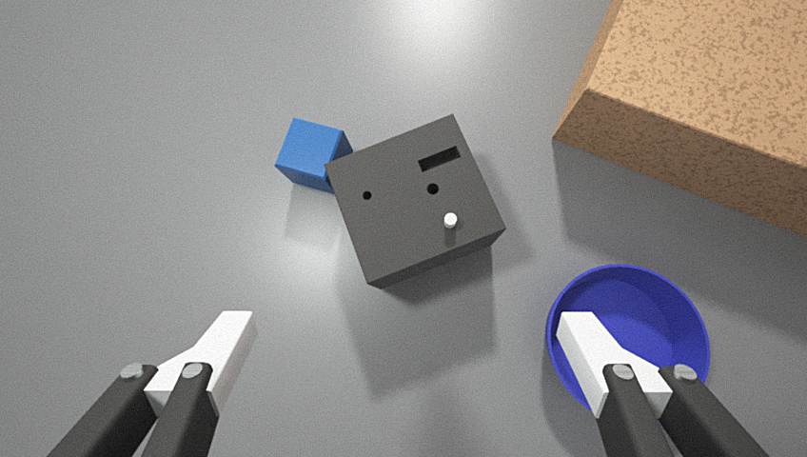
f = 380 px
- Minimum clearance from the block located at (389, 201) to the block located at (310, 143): 0.4 cm
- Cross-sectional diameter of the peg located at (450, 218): 0.6 cm
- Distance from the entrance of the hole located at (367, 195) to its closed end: 1.0 cm
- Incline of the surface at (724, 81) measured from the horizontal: 0 deg
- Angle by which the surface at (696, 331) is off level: 78 deg
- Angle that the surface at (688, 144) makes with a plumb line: 0 deg
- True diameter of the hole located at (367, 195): 0.5 cm
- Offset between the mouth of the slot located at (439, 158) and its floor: 1.1 cm
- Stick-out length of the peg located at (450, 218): 0.9 cm
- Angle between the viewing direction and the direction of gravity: 13 deg
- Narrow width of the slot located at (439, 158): 0.8 cm
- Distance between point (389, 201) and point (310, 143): 7.4 cm
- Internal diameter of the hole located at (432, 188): 0.7 cm
